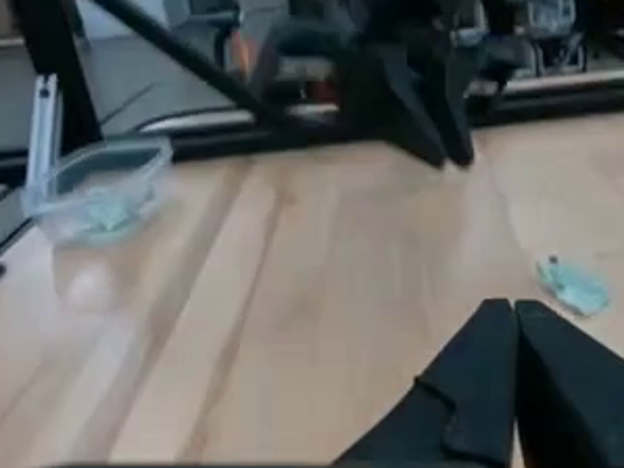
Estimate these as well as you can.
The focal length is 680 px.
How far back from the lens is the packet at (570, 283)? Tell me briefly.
The z-distance from the camera to the packet at (570, 283) is 41.4 centimeters.
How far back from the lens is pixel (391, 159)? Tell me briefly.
The z-distance from the camera to pixel (391, 159) is 67.5 centimeters.
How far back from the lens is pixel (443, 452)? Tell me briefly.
The z-distance from the camera to pixel (443, 452) is 6.0 centimeters.
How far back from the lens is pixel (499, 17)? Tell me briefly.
The z-distance from the camera to pixel (499, 17) is 211.4 centimeters.
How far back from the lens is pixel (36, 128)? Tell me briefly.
The z-distance from the camera to pixel (36, 128) is 69.1 centimeters.
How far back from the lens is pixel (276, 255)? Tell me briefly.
The z-distance from the camera to pixel (276, 255) is 52.0 centimeters.
